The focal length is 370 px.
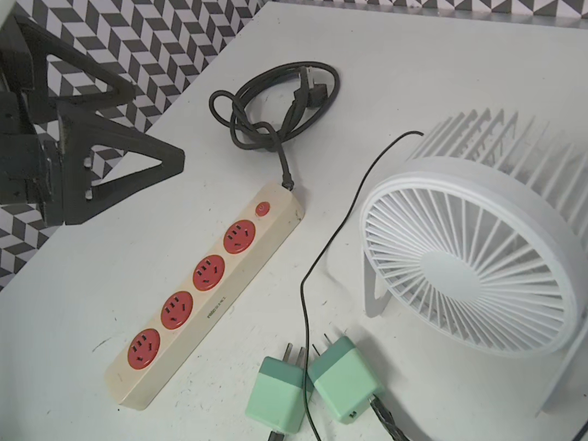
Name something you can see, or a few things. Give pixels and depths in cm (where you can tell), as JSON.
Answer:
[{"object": "white fan", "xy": [470, 262], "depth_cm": 18.1}, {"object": "power strip", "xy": [202, 292], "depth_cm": 35.3}, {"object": "tabletop", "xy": [407, 59], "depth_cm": 45.2}, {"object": "thin black cable", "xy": [304, 309]}]

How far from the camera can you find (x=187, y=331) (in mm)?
341

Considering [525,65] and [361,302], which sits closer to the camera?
[361,302]

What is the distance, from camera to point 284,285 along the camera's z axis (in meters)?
0.344

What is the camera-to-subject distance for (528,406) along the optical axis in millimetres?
222

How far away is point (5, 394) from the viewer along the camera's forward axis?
1.383ft

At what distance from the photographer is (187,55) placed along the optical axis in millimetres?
671

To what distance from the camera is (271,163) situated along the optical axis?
1.465ft

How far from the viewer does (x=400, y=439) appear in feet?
0.751

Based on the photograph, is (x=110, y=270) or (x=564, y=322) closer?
(x=564, y=322)

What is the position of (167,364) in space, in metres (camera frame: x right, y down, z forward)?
(-0.118, 0.127, 0.335)

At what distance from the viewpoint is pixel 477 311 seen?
199mm

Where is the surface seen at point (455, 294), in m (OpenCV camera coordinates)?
(0.093, 0.040, 0.205)

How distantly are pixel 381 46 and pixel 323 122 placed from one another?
0.128 m

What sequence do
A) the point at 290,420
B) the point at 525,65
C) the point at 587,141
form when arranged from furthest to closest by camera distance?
the point at 525,65 > the point at 587,141 > the point at 290,420

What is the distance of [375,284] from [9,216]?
0.572 meters

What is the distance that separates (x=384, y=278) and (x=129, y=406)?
0.259m

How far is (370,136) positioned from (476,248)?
0.829 feet
